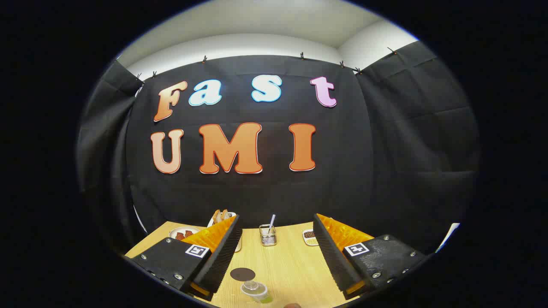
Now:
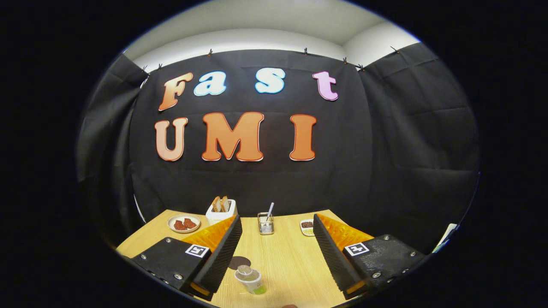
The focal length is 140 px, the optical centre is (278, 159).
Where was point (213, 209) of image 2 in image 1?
[214, 222]
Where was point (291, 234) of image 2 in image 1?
[294, 244]
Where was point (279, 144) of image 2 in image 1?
[278, 155]
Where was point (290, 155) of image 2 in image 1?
[290, 166]
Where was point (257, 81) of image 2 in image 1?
[254, 89]
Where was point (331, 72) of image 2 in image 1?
[328, 77]
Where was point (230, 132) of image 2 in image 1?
[228, 144]
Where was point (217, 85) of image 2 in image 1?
[212, 94]
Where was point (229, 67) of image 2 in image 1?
[224, 75]
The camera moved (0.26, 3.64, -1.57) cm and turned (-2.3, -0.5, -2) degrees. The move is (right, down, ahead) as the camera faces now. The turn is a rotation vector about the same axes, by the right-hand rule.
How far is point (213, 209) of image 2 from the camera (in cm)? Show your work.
Match in image 1: (214, 222)
Lens distortion: too large to triangulate
Depth ≈ 51.3 cm
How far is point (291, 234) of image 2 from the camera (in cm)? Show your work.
Match in image 1: (294, 244)
Lens distortion: too large to triangulate
Depth ≈ 54.7 cm
